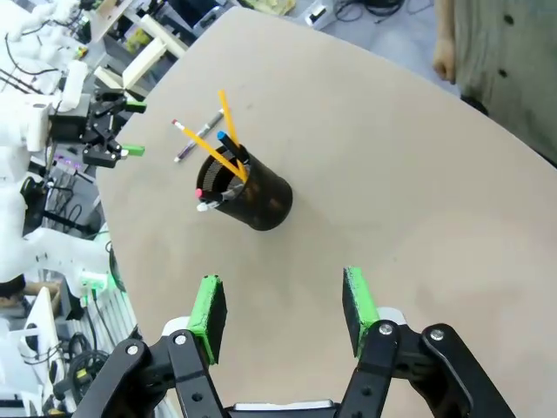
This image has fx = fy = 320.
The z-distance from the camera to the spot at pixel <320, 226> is 38.2 cm.
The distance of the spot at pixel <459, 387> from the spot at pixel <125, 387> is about 10.1 cm.
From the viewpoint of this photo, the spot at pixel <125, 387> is 8.2 cm away.
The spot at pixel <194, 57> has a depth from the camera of 68.0 cm.
